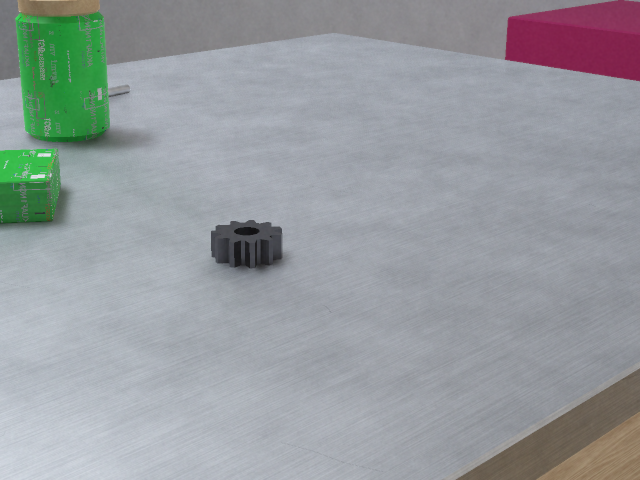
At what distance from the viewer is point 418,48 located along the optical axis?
141.2 cm

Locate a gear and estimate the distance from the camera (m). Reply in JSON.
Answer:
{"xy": [246, 243], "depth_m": 0.642}

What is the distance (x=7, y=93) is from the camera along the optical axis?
1.117 m

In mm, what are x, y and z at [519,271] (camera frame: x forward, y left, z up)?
(643, -120, -19)

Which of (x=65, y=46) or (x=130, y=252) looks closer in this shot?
(x=130, y=252)

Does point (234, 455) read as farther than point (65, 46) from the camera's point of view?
No

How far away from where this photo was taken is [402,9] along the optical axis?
3.664 metres

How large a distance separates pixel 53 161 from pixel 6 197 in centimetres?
5.7

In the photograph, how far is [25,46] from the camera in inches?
35.51

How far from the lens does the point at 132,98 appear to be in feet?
3.606

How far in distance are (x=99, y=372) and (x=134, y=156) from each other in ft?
1.308

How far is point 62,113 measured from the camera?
0.912 m

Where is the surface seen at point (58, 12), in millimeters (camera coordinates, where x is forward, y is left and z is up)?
(887, 217, 189)

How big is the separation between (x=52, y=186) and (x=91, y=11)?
0.234 meters

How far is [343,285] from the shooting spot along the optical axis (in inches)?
24.38

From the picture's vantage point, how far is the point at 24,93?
922 mm

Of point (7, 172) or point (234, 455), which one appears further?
point (7, 172)

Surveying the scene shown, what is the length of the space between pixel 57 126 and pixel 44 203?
214 millimetres
